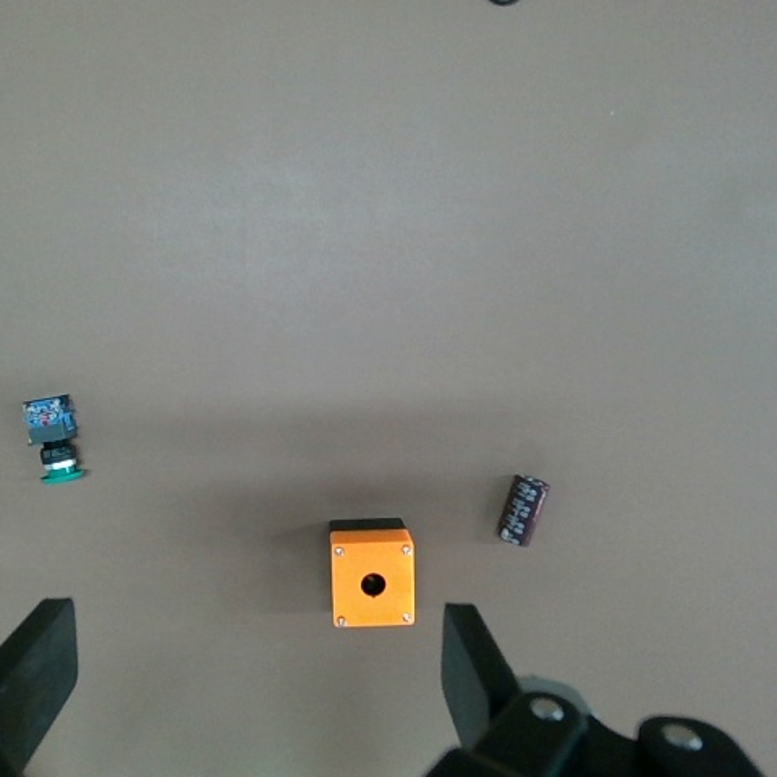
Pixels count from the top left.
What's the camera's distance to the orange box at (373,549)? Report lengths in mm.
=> 550
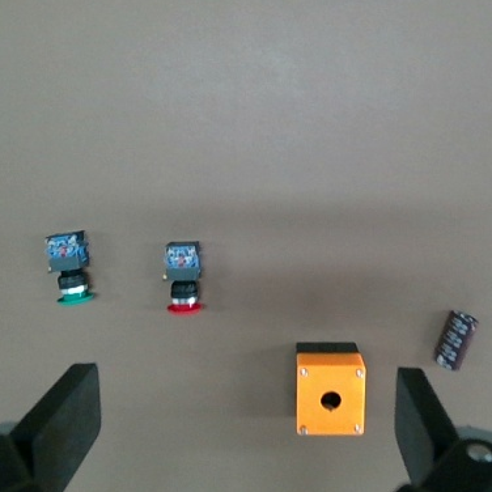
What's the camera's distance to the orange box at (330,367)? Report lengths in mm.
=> 536
